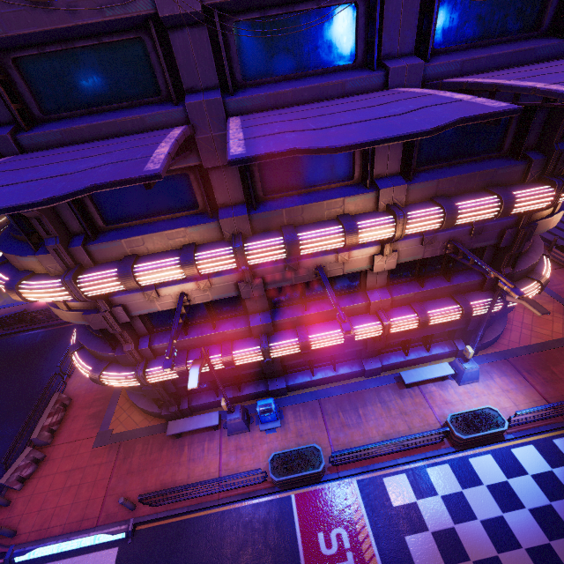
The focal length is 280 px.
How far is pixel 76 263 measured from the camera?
8.56 metres

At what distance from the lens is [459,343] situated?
48.5 ft

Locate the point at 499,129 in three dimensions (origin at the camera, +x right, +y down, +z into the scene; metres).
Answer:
(6.90, -4.83, 8.96)

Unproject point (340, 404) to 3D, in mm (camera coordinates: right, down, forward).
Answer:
(2892, 6066, 13914)

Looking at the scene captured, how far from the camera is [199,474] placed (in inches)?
485

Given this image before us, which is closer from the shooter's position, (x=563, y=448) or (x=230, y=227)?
(x=230, y=227)

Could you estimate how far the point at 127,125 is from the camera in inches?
270

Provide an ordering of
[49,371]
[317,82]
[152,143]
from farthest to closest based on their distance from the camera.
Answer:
[49,371], [317,82], [152,143]

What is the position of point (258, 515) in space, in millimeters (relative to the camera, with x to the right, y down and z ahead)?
(-917, 9185, 11070)

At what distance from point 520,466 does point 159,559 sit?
1435cm

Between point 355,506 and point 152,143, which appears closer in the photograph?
point 152,143

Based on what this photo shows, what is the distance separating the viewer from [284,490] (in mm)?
11547

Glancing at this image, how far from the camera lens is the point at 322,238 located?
337 inches

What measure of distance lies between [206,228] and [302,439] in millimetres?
10313

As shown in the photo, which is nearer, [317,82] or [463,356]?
[317,82]

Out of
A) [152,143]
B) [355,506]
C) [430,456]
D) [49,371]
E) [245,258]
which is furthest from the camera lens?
[49,371]

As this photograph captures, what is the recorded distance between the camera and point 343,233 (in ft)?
28.2

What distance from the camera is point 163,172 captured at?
12.5ft

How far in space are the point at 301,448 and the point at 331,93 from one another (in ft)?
41.7

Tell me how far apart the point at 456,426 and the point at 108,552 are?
47.9ft

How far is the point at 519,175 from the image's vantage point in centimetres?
924

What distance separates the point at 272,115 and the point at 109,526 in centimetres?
1578

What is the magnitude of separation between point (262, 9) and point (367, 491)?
1577 centimetres
